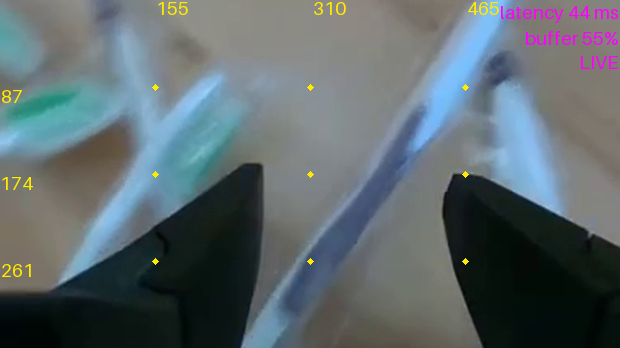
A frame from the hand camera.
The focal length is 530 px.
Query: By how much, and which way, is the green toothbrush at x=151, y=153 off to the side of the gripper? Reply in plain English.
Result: Lining my fingers up with the green toothbrush at x=151, y=153 takes a sideways move of 49 mm to the left.
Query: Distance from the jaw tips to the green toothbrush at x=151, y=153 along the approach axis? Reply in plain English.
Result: To be level with the green toothbrush at x=151, y=153, the gripper must still advance 23 mm.
